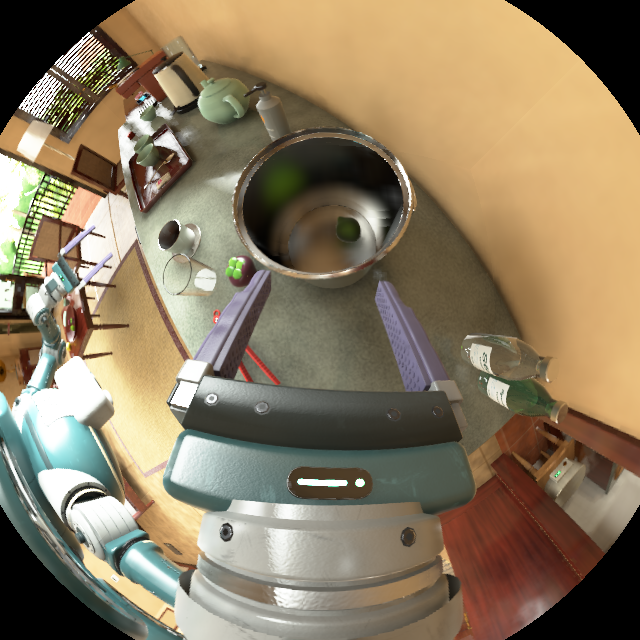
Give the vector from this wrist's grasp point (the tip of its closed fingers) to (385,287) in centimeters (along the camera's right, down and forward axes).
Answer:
(4.3, 0.3, -1.3)

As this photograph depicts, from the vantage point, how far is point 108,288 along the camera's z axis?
155.2cm

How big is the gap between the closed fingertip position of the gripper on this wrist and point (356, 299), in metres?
0.217

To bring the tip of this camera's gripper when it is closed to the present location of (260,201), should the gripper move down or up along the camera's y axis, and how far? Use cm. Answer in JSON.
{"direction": "up", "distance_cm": 12.7}

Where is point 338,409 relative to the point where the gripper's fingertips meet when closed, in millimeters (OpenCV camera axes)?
(2, 51, -108)

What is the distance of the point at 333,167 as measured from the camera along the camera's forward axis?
0.864 ft

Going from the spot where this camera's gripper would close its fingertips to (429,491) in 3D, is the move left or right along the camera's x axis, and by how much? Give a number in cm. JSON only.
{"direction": "right", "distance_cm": 2.2}

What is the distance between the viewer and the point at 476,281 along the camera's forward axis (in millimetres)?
346

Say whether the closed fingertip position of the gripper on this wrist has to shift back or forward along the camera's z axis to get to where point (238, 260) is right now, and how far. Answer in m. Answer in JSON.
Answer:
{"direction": "forward", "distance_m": 0.182}

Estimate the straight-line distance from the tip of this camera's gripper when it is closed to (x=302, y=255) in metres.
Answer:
0.235

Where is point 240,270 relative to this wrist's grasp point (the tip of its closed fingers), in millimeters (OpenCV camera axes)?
(-135, -56, 181)

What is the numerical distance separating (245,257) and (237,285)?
0.050 metres

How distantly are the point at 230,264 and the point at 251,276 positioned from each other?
42 millimetres

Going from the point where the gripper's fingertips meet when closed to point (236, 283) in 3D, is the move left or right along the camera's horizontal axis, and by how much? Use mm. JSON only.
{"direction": "left", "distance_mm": 146}

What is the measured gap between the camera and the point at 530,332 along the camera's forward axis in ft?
0.986

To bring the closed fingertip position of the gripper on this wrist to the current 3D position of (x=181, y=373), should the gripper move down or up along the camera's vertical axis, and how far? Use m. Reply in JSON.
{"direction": "down", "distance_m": 0.046}

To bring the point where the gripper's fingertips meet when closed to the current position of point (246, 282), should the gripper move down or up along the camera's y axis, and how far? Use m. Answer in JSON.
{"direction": "up", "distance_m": 0.038}

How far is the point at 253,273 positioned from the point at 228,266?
0.151 feet

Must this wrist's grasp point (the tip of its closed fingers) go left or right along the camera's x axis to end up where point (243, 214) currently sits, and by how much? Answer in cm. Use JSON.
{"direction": "left", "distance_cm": 8.8}

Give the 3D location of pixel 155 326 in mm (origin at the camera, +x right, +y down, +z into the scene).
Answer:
(-1321, 52, 1450)
